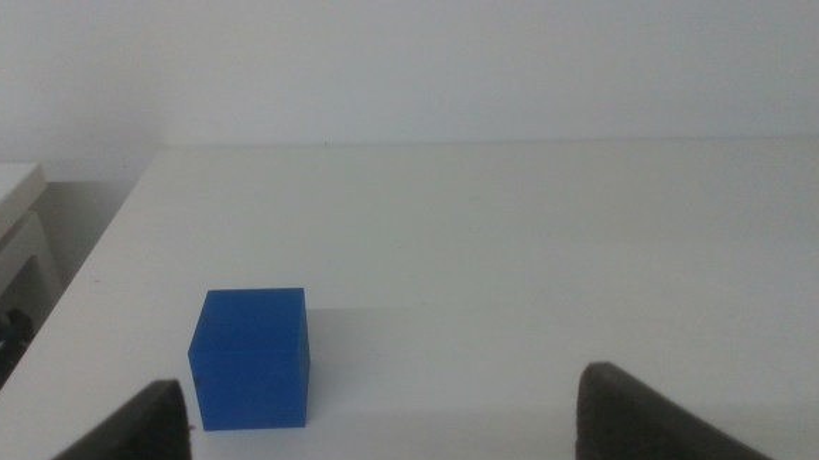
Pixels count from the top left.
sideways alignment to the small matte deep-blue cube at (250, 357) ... left 5.9 centimeters
